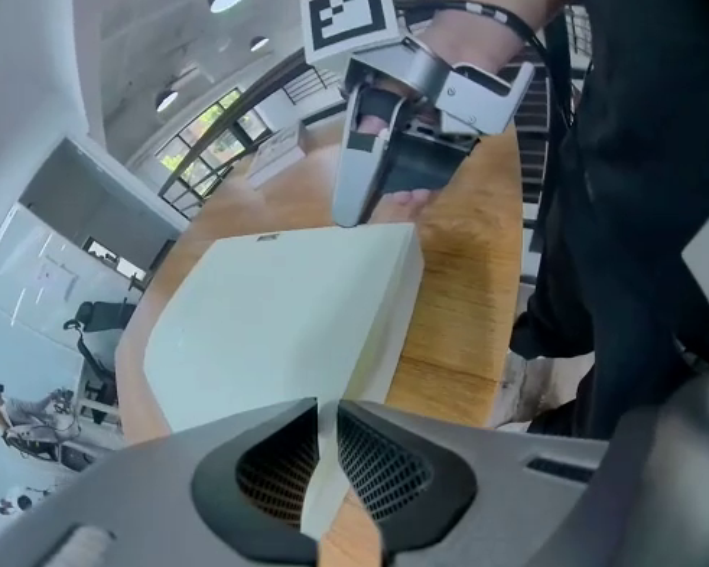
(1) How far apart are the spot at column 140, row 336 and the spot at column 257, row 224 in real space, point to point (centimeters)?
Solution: approx. 48.1 centimeters
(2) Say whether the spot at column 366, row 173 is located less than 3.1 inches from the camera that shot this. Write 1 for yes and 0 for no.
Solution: 0
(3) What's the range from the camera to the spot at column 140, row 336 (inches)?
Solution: approx. 16.9 inches
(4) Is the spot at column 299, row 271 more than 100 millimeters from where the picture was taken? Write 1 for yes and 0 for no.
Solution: 1
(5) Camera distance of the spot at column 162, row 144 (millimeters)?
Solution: approx. 3344 millimeters
